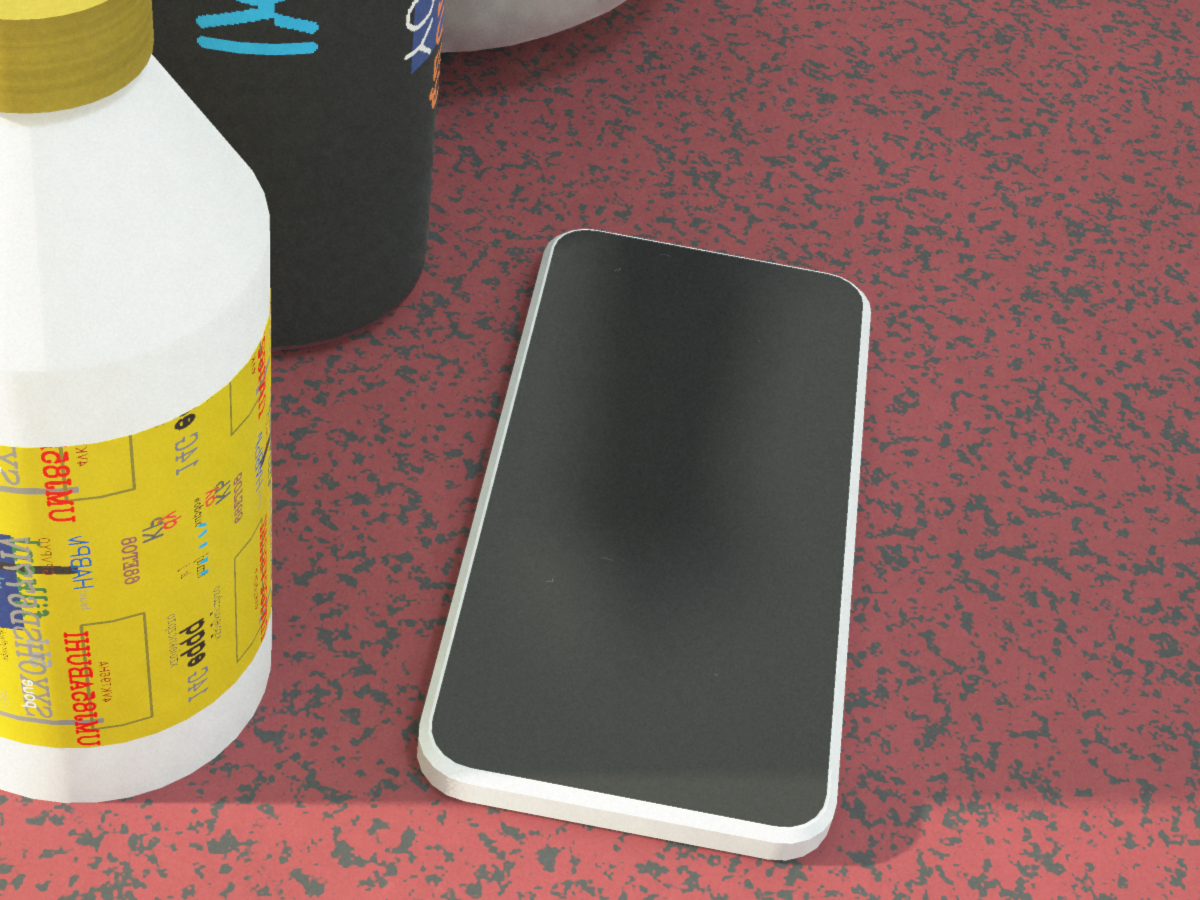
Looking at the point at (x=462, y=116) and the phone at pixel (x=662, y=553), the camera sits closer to the phone at pixel (x=662, y=553).
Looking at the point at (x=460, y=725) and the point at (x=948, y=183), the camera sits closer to the point at (x=460, y=725).
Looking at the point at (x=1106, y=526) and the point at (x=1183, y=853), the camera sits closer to the point at (x=1183, y=853).
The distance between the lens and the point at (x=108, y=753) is 11.7 in.
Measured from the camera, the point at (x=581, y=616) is 13.1 in away.
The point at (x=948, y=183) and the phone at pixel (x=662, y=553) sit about 5.8 in from each other.
